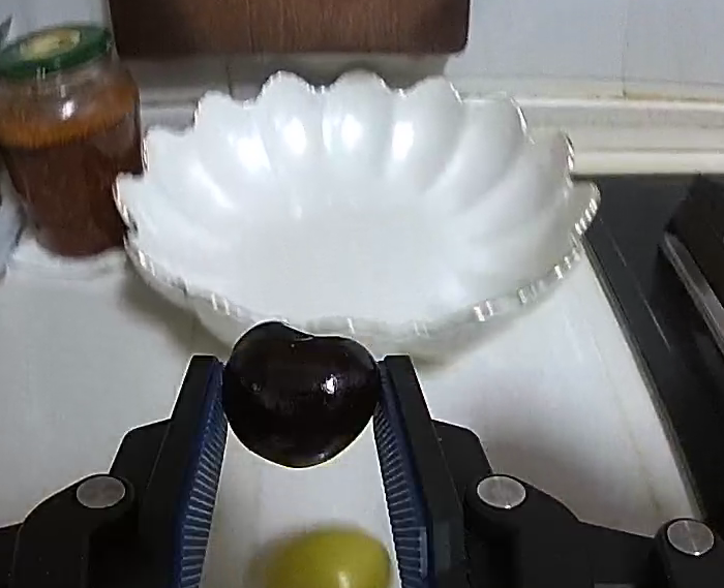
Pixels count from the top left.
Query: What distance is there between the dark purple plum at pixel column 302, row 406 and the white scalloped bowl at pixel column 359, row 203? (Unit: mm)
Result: Around 350mm.
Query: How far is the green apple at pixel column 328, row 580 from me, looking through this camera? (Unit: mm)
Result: Around 209mm.
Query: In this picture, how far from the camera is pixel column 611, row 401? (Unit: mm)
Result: Around 322mm.
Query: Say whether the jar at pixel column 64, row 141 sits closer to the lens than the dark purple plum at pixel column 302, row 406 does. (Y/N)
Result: N.
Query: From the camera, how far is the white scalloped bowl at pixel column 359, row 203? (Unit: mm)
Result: Around 450mm.
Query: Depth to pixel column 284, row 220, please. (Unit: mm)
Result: Around 431mm.
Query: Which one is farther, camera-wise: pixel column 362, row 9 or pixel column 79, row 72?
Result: Pixel column 362, row 9.
